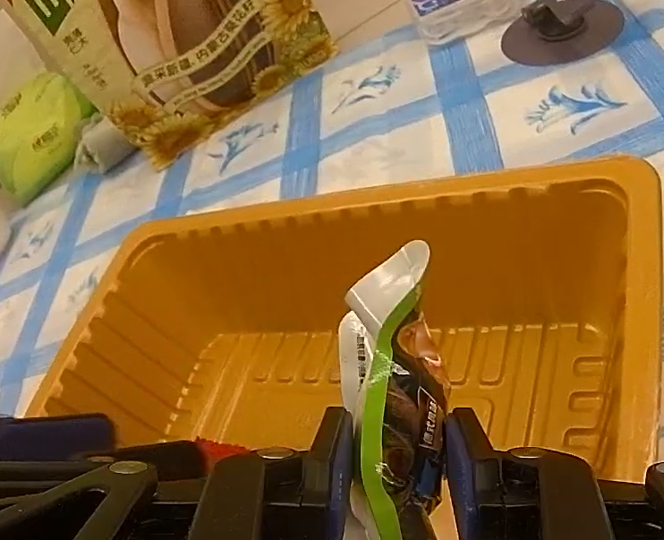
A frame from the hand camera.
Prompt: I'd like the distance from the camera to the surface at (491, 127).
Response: 38.6 cm

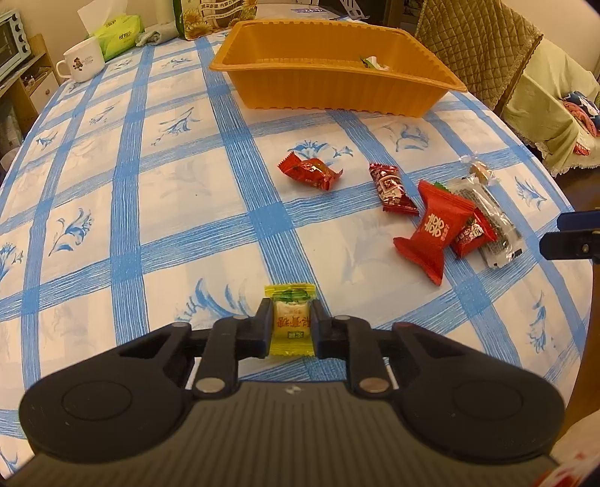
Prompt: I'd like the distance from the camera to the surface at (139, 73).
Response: 37.9 cm

